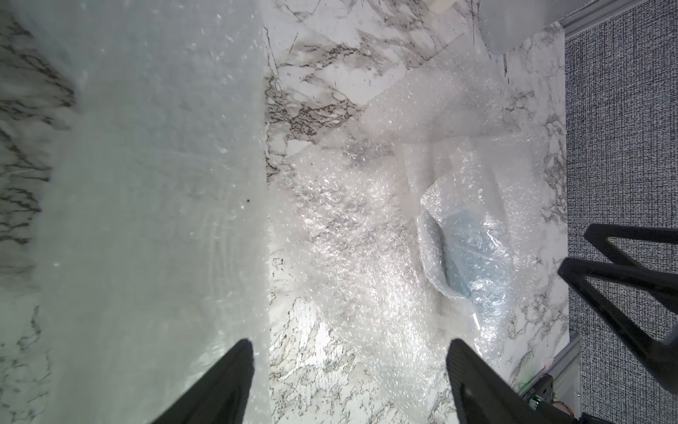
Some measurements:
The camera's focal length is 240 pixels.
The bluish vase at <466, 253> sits 213 millimetres from the gripper's fingertips.
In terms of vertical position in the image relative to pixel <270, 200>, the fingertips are further down.
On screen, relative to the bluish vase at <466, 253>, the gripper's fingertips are lower.
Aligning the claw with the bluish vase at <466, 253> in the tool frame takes 132 millimetres to the right and 64 millimetres down.
